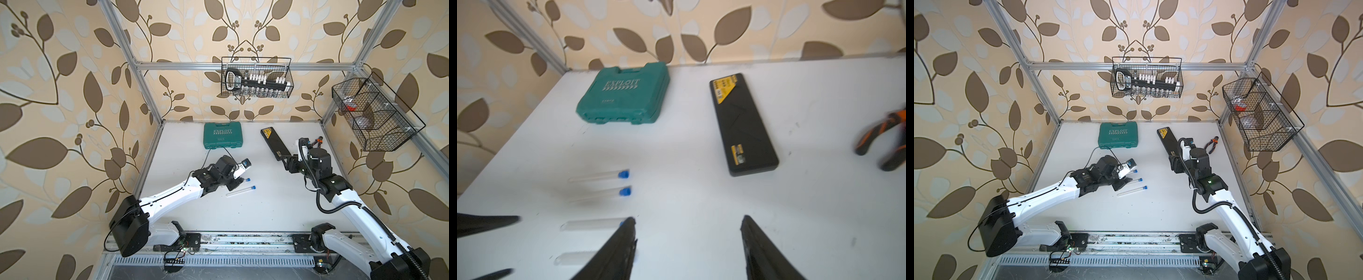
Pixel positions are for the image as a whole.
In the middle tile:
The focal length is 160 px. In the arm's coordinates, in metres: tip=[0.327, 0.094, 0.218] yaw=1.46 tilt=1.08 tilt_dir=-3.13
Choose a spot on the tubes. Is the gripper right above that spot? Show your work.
Tubes: at (598, 176)
Where the gripper would land: (713, 243)
Gap right in the image ≈ -0.266 m
Gap up in the image ≈ 0.130 m
Image right, in the arm's axes = (cos(yaw), sin(yaw)) = (cos(1.46), sin(1.46)) = (0.111, 0.994)
Image up, in the arm's axes = (-sin(yaw), cos(yaw)) = (-0.994, 0.111)
Move = gap right × image right + gap up × image up = -0.266 × (0.111, 0.994) + 0.130 × (-0.994, 0.111) = (-0.159, -0.250) m
Target = tip + move = (0.327, 0.094) + (-0.159, -0.250) = (0.168, -0.156) m
Length of the move = √((-0.159)² + (-0.250)²) = 0.296 m
Lined up (within 0.02 m)? 0.296 ≥ 0.02, so no
